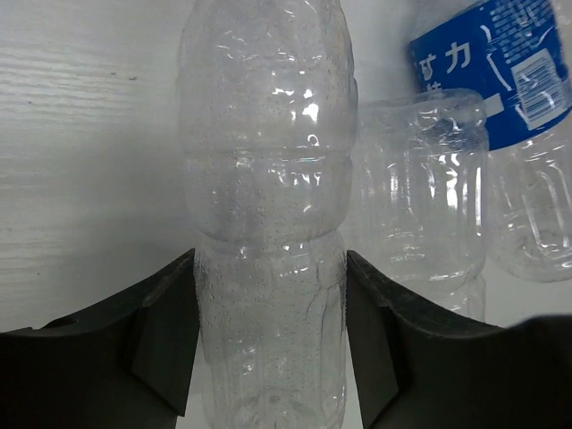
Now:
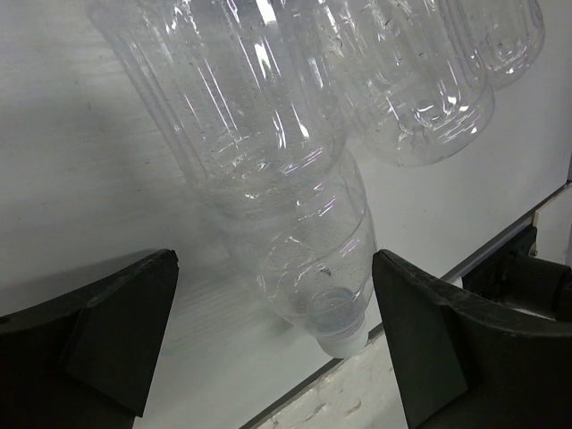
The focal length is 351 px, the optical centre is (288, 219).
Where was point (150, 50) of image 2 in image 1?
[364, 172]
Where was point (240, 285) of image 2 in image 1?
hidden
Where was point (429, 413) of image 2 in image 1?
on the gripper
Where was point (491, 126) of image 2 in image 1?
out of view
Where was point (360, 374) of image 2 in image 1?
out of view
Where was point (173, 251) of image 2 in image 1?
moved
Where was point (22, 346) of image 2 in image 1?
on the gripper
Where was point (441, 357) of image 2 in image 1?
on the gripper
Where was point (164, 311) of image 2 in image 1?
on the gripper
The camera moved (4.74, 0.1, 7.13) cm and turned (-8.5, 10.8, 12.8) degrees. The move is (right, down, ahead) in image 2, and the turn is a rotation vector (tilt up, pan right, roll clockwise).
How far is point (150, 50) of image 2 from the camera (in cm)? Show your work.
In image 1: (364, 172)
Lens distortion: small
Corrected for the turn = (364, 172) rotated by (8.5, -10.8, -12.8) degrees = (280, 111)
Shift in x = 280 - 150 = 130 px
Pixels from centre = 280 - 288 = -8 px
Depth = (focal length * move right - pixels from centre * move ahead) / shift = (351 * 4.74 - (-8) * 7.13) / 130 = (1663.74 - (-57.04)) / 130 = 1720.78 / 130 = 13.2 cm
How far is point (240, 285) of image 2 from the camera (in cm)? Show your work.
In image 1: hidden, so can't triangulate
Estimated depth ≈ 18.0 cm
